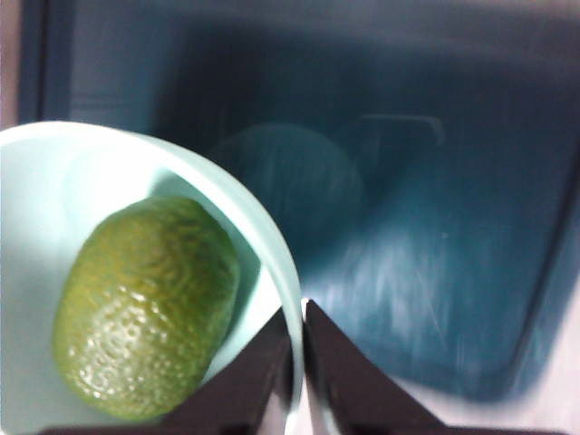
If the avocado were shoved to the right across the picture, would it head toward the edge or the middle?
the middle
In photo terms, if a rope tied to the avocado is pulled rightwards, does the avocado move toward the centre or away from the centre?
toward the centre
